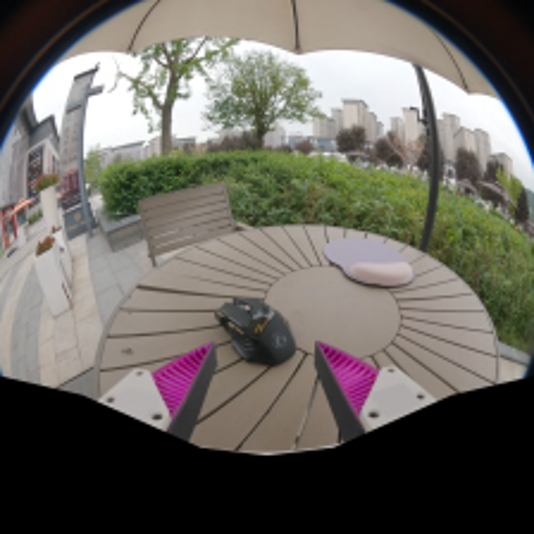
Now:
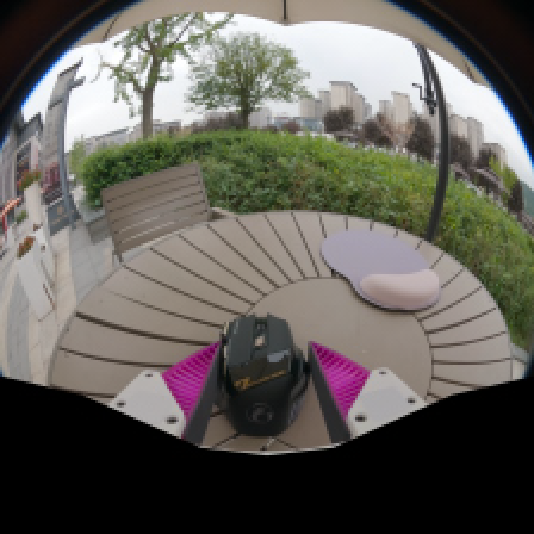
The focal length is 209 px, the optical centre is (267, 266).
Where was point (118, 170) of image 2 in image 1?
[139, 184]
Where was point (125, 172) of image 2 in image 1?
[146, 186]
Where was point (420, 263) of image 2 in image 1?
[400, 258]
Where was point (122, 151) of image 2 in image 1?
[144, 165]
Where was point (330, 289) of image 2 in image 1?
[327, 274]
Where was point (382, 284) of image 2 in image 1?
[363, 268]
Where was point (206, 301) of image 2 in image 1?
[244, 277]
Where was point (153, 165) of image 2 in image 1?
[174, 181]
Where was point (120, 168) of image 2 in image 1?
[141, 181]
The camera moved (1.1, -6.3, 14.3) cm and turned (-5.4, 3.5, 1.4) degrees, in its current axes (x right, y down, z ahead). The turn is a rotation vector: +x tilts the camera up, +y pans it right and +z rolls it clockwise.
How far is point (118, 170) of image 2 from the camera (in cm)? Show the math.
Match in image 1: (139, 184)
Lens distortion: too large to triangulate
Depth ≈ 216.4 cm
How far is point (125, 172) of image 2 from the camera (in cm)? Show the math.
Match in image 1: (146, 186)
Lens distortion: too large to triangulate
Depth ≈ 227.9 cm
